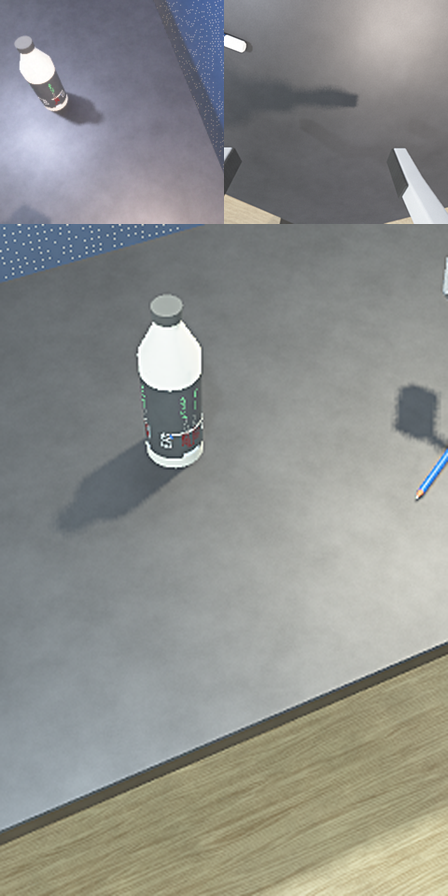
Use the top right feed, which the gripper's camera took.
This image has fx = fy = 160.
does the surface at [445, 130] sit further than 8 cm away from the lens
yes
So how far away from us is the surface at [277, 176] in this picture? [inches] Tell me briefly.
In this image, the depth of the surface at [277, 176] is roughly 9 in.
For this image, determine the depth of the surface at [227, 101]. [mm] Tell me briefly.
In camera coordinates, the surface at [227, 101] has a depth of 155 mm.
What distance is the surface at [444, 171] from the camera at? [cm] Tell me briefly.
The depth of the surface at [444, 171] is 24 cm.
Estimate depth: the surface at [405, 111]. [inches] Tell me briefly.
Looking through the camera, the surface at [405, 111] is about 7 in away.
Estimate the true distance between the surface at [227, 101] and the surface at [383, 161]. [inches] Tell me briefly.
The estimated distance from the surface at [383, 161] to the surface at [227, 101] is 8 in.
